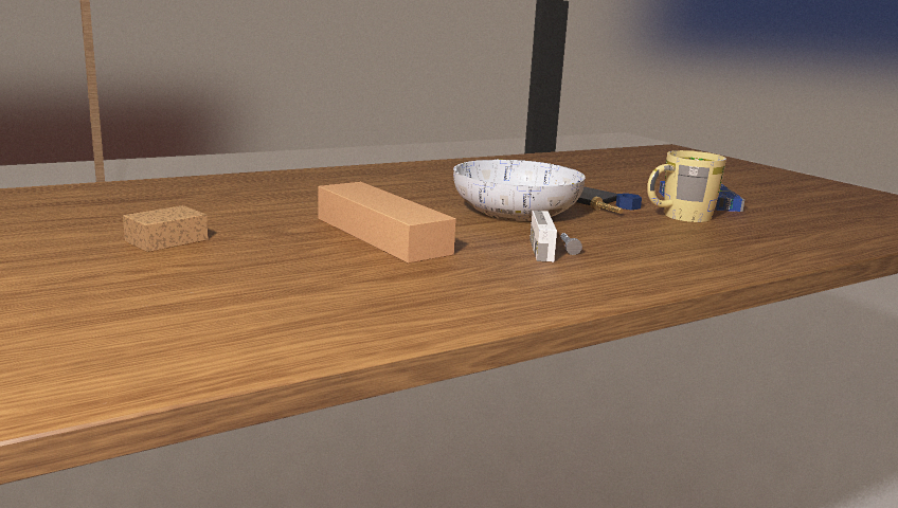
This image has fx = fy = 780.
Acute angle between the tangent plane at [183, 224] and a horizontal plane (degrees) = 89
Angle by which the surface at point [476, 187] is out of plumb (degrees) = 7
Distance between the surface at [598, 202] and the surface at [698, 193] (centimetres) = 13.6
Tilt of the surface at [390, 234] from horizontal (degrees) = 90
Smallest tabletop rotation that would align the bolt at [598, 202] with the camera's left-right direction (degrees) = 55
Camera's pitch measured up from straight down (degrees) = 72
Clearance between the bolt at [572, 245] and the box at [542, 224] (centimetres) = 1.6
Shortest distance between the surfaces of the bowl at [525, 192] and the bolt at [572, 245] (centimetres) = 6.6
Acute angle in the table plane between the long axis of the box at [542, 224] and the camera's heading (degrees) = 0
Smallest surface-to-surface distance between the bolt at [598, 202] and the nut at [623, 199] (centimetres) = 3.0
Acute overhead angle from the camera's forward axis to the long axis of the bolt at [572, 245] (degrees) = 8
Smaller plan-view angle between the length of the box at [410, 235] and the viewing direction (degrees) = 38
